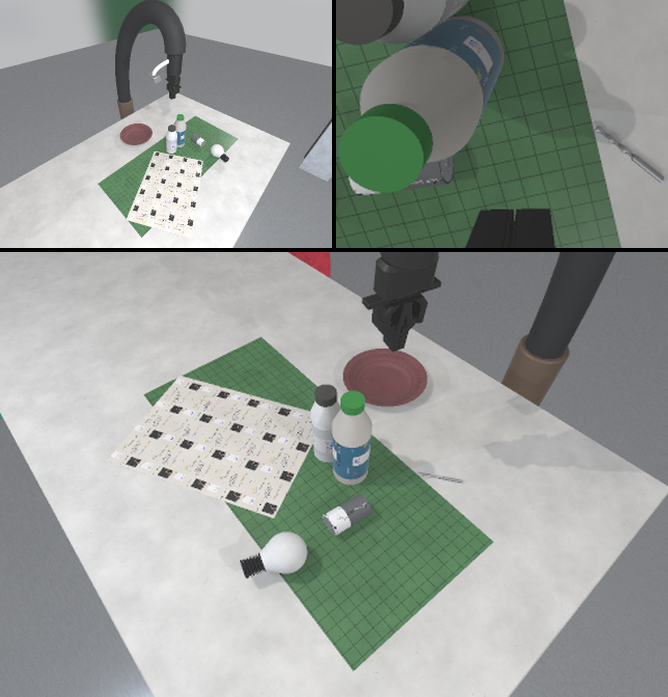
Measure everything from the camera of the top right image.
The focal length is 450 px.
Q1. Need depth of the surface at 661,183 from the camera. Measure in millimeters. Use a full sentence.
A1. From the lens, the surface at 661,183 is about 333 millimeters away.

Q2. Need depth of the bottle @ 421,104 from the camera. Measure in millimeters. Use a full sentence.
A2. From the lens, the bottle @ 421,104 is about 184 millimeters away.

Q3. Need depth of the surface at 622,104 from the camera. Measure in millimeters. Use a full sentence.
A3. From the lens, the surface at 622,104 is about 313 millimeters away.

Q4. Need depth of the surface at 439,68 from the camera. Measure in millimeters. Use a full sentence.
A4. From the lens, the surface at 439,68 is about 199 millimeters away.

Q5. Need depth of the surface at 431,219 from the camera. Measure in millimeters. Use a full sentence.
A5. From the lens, the surface at 431,219 is about 365 millimeters away.

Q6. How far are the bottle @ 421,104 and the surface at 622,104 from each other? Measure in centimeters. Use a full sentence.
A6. The distance of the bottle @ 421,104 from the surface at 622,104 is about 17.3 centimeters.

